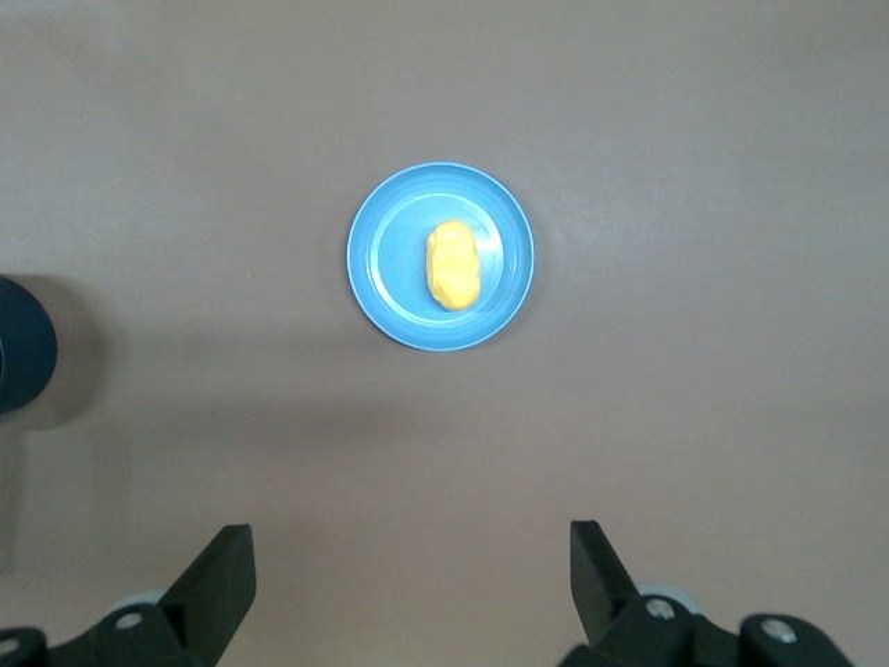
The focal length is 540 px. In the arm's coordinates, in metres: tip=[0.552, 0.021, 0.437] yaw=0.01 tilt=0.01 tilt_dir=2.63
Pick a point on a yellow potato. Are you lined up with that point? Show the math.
Yellow potato: pixel (452, 253)
Spot straight below the gripper: (438, 349)
Offset right in the image ≈ 0.015 m
Offset up in the image ≈ 0.100 m
Image right, in the arm's axes = (cos(yaw), sin(yaw)) = (cos(0.01), sin(0.01)) = (1.000, 0.010)
Image up, in the arm's axes = (-sin(yaw), cos(yaw)) = (-0.010, 1.000)
Move = offset right × image right + offset up × image up = 0.015 × (1.000, 0.010) + 0.100 × (-0.010, 1.000) = (0.014, 0.100) m
New position = tip + move = (0.552, 0.021) + (0.014, 0.100) = (0.566, 0.121) m
Length of the move = √(0.014² + 0.100²) = 0.101 m
Lined up (within 0.02 m)? 0.101 ≥ 0.02, so no
